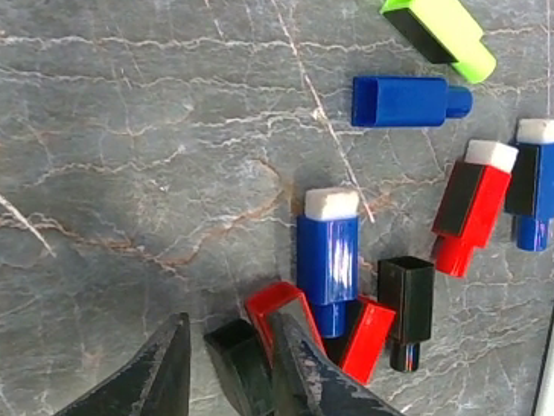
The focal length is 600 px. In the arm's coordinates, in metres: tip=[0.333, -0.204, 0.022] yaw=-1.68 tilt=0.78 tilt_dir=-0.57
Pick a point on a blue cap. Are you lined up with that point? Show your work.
Blue cap: pixel (329, 316)
Spot straight below the gripper: (224, 323)
Error right in the picture ≈ 0.028 m
Error up in the picture ≈ -0.001 m
Picture right, in the arm's axes = (cos(yaw), sin(yaw)) = (cos(-1.68), sin(-1.68)) = (-0.109, -0.994)
Picture up, in the arm's axes = (-sin(yaw), cos(yaw)) = (0.994, -0.109)
Move = error right * picture right + error up * picture up = 0.028 * (-0.109, -0.994) + (-0.001) * (0.994, -0.109) = (-0.004, -0.028) m
Goal = tip + move = (0.333, -0.204) + (-0.004, -0.028) = (0.329, -0.232) m
Length of the move = sqrt((-0.004)^2 + (-0.028)^2) = 0.028 m
Lined up (within 0.02 m)? 0.028 >= 0.02, so no
